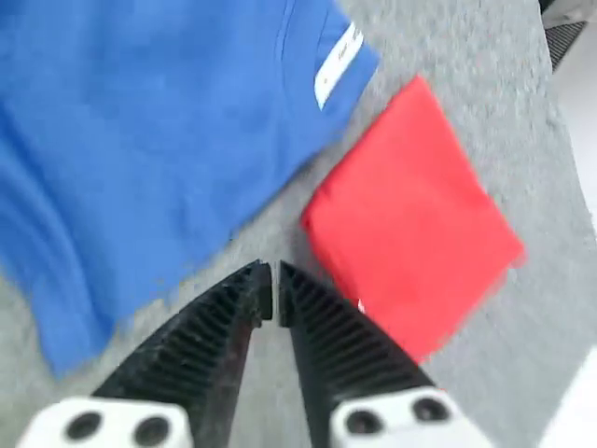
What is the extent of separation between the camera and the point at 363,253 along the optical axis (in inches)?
10.10

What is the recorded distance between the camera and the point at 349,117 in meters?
0.271

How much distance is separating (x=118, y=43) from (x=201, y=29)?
0.042m

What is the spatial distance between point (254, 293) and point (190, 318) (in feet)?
0.070

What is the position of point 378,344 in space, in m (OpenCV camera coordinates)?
(0.019, 0.029, 0.097)

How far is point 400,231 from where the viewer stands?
0.278 meters

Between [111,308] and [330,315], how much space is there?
0.464 feet

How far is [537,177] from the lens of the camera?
0.390m

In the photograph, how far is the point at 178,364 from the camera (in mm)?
91

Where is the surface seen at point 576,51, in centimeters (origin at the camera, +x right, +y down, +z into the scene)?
(53.8, -31.7, 80.5)

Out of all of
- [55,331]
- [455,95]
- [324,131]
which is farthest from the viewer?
[455,95]

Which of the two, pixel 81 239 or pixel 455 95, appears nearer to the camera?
pixel 81 239

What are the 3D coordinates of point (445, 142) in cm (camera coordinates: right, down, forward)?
(10.6, -5.3, 29.7)

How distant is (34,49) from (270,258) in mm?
155

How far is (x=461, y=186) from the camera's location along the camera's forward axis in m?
0.309

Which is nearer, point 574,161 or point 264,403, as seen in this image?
point 264,403

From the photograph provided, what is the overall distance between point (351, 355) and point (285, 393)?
20.1 cm

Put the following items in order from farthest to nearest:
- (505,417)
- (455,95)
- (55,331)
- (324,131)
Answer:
1. (505,417)
2. (455,95)
3. (324,131)
4. (55,331)

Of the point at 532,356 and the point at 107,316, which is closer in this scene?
the point at 107,316

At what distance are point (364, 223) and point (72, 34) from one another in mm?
178

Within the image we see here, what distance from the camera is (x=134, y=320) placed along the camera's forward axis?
216 millimetres

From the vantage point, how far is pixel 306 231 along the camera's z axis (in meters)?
0.244

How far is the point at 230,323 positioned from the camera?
10.6cm
